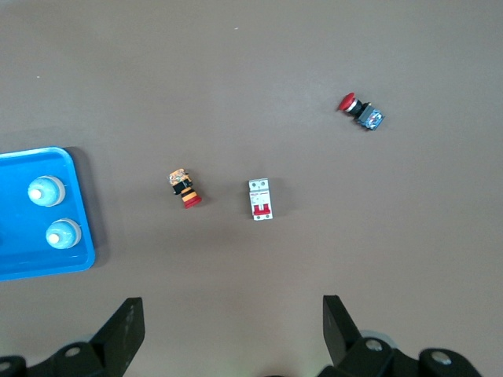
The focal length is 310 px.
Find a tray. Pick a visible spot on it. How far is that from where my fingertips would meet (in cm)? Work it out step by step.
Where the fingertips would meet: pixel (233, 300), depth: about 16.4 cm
Tray: pixel (27, 255), depth: about 66.5 cm
Ahead = object depth - fingertip depth = 66.5 - 16.4 = 50.1 cm
Right of the fingertips: about -48.8 cm
Down from the fingertips: about 8.6 cm
Distance = sqrt(ahead^2 + right^2 + down^2) = sqrt(50.1^2 + (-48.8)^2 + 8.6^2) = 70.5 cm
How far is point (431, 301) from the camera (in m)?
0.649
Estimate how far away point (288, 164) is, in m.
0.612
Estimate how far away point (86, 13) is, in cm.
57.8
